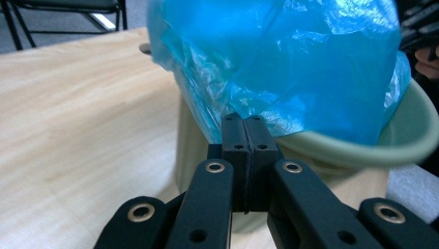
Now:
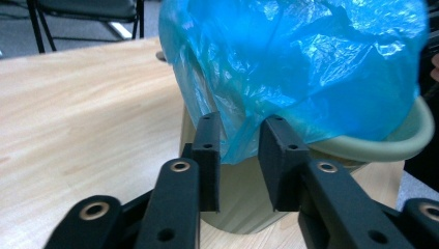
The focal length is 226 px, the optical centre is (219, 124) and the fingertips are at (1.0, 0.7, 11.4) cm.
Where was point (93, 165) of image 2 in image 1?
[78, 170]
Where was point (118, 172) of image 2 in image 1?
[105, 175]
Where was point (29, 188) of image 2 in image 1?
[9, 198]
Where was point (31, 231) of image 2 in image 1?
[13, 245]
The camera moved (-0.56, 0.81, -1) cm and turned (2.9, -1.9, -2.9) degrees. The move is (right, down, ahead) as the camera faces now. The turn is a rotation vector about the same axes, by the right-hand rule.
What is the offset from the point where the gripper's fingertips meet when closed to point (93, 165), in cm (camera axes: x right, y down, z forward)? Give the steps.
In image 1: (78, 170)
Lens distortion: small
Without the rotation = (78, 170) rotated by (-2.9, 1.9, 2.9) degrees = (84, 174)
Parallax in x = 84 - 93 = -9 px, too small to triangulate
Depth by eye ≈ 27.9 cm
Right of the camera ≈ -15.7 cm
Down from the camera ≈ 5.1 cm
Offset = (right, down, depth) - fingertips = (-15.7, 5.1, 27.9) - (1.0, 0.7, 11.4) = (-16.7, 4.4, 16.5) cm
Between the fingers? no
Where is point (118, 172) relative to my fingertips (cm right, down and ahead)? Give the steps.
In image 1: (105, 175)
Lens distortion: small
Without the rotation = (105, 175) rotated by (-2.9, 1.9, 2.9) degrees = (110, 181)
Parallax in y = 181 - 172 = 9 px, too small to triangulate
Depth by eye ≈ 28.1 cm
Right of the camera = (x - centre x) · depth / focal length = (118 - 219) · 28.1 / 226 = -12.6 cm
Down from the camera = (y - centre y) · depth / focal length = (172 - 124) · 28.1 / 226 = 6.0 cm
Offset = (right, down, depth) - fingertips = (-12.6, 6.0, 28.1) - (1.0, 0.7, 11.4) = (-13.6, 5.3, 16.7) cm
Between the fingers? no
